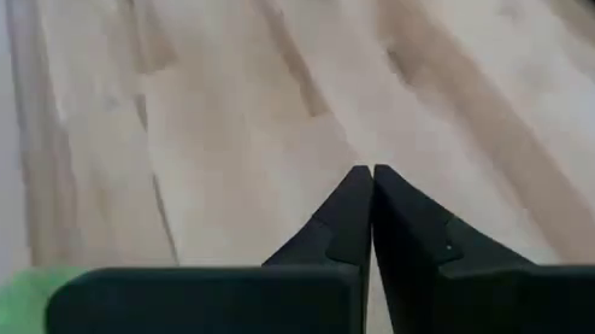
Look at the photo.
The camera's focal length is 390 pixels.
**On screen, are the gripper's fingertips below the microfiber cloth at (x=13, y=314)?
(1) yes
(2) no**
(2)

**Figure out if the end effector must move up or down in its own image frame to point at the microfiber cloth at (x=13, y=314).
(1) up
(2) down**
(2)

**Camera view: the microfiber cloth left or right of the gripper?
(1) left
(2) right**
(1)

